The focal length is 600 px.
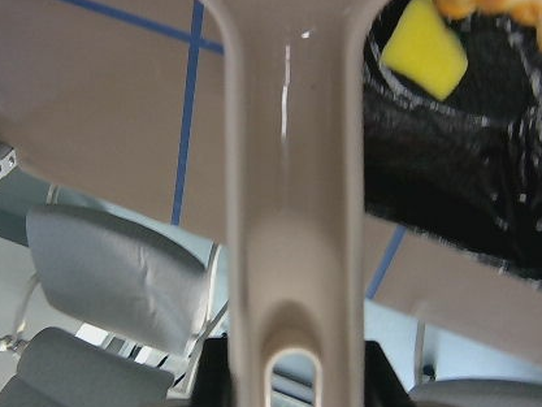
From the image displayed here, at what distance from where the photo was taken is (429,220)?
20.27 inches

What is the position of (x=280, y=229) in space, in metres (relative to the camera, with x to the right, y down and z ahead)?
(0.002, 0.006, 0.148)

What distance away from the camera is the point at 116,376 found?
137.9 centimetres

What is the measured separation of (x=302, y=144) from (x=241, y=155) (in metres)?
0.015

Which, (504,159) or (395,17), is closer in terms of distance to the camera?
(395,17)

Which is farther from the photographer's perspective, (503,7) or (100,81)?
(100,81)

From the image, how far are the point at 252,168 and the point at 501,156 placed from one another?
1.312ft

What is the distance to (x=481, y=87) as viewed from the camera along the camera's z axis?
47.7 cm

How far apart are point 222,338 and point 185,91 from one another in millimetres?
433

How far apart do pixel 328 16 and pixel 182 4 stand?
392 mm

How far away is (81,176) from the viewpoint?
2.230 feet

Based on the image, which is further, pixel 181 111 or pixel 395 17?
pixel 181 111

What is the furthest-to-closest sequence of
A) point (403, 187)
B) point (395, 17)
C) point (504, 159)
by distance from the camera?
point (403, 187)
point (504, 159)
point (395, 17)

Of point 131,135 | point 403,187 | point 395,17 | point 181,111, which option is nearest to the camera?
point 395,17

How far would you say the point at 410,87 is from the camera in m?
0.492

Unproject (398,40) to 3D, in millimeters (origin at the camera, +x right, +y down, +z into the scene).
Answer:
(97, -124, 470)

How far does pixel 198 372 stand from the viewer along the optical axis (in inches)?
5.59

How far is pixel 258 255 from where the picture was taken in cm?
14.8

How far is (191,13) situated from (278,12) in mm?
389

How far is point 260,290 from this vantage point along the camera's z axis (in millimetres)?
148

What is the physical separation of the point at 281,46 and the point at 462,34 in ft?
1.149

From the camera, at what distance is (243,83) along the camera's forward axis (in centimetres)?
15.0

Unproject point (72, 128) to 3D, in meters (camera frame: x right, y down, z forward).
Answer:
(-0.214, -0.081, 0.641)
